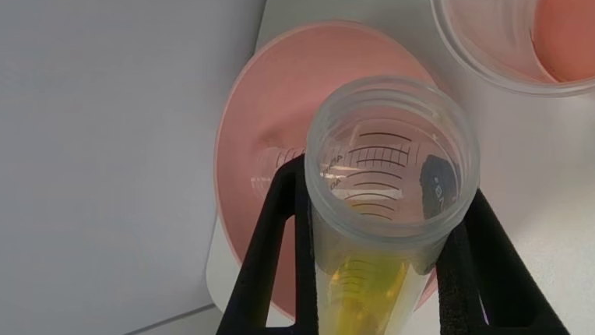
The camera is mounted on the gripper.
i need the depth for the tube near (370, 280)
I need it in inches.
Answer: Its depth is about 4 inches.
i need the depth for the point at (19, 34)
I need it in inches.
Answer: Its depth is about 10 inches.
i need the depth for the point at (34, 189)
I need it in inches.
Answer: Its depth is about 11 inches.
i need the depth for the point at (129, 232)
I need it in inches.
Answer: Its depth is about 14 inches.
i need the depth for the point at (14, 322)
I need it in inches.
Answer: Its depth is about 12 inches.
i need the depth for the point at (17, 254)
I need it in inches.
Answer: Its depth is about 12 inches.
